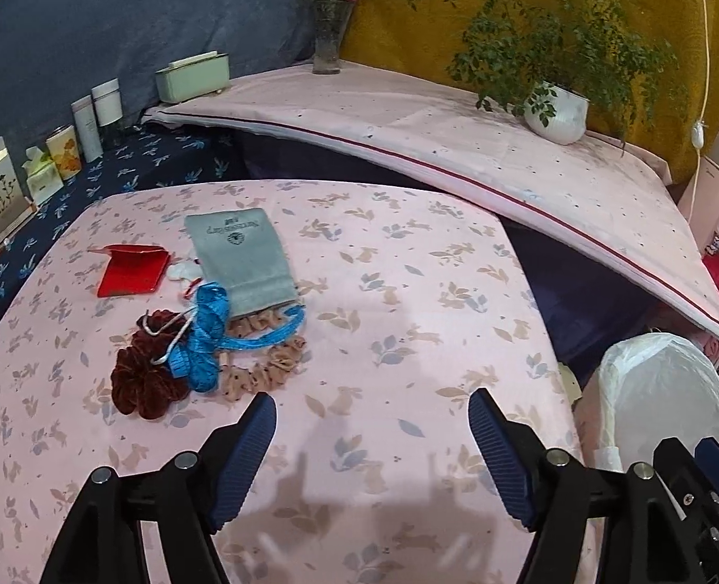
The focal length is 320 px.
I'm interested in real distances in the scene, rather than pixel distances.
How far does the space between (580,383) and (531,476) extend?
2.409 ft

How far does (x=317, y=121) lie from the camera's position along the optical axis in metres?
0.481

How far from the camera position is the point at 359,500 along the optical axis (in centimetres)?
16.6

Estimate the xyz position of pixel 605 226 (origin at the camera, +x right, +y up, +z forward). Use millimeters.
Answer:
(334, 94, 343)

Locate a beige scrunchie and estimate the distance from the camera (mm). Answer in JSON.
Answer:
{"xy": [262, 370], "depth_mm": 209}

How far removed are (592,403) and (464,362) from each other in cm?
12.6

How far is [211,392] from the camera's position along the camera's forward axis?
0.208m

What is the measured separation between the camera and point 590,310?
56.1 centimetres

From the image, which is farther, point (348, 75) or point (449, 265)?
point (348, 75)

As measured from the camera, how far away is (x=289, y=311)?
0.819ft

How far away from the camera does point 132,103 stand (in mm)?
642

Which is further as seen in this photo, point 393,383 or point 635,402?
point 635,402

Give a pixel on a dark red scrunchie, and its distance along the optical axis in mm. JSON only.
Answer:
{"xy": [145, 382], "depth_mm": 187}

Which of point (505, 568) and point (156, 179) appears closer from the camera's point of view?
point (505, 568)

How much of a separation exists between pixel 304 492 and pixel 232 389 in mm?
84

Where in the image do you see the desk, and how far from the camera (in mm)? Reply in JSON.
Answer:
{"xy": [420, 334], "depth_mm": 255}

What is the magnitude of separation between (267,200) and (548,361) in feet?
1.158

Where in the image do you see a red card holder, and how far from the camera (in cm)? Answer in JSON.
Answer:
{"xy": [129, 275], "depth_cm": 27.1}

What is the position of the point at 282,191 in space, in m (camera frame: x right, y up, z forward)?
(-0.100, 0.130, 0.397)

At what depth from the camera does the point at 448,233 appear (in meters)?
0.355

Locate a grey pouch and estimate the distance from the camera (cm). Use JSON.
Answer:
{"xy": [242, 260], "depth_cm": 24.5}

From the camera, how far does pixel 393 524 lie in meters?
0.155
